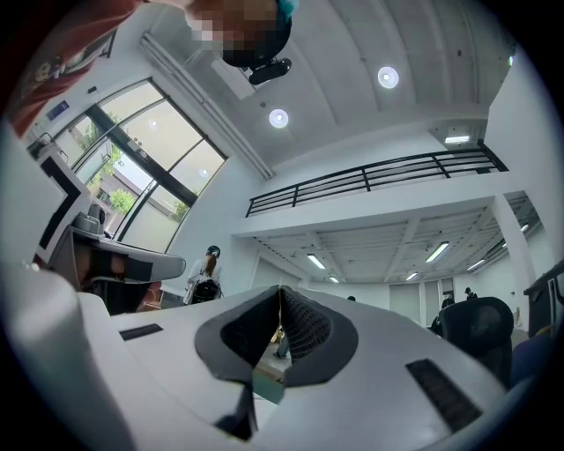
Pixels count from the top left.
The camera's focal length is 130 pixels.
In this image, the depth of point <264, 267> is roughly 406 centimetres.
The z-distance from the camera to point <400, 188> is 147 centimetres.
When point <394, 227> and point <270, 261> are compared by distance to the camera, the closer is point <394, 227>.
In camera coordinates, point <344, 224> has a depth of 190 centimetres.
